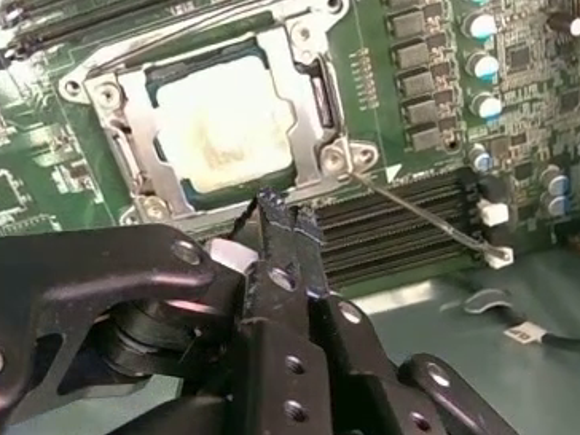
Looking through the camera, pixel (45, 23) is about 21 cm away.
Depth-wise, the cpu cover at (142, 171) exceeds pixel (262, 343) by 14 cm.
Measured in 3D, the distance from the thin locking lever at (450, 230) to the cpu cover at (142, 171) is 12 cm.
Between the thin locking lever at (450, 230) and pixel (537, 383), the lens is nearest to pixel (537, 383).
